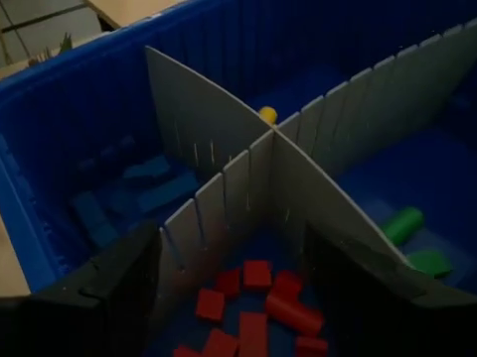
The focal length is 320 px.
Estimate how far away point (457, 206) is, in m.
0.412
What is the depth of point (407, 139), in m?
0.480
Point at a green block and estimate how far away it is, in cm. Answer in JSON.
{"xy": [428, 261], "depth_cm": 36.3}
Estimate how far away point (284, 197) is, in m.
0.320
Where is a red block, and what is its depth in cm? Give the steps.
Location: (253, 335)
Endpoints: (239, 334), (266, 334)
Span in pixels = 266 - 239 = 27 px
True span ≈ 2.8 cm
Depth = focal length × true span / span in pixels = 320 × 2.8 / 27 = 33.2 cm
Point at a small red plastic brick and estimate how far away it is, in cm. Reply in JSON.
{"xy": [217, 341], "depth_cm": 32.8}
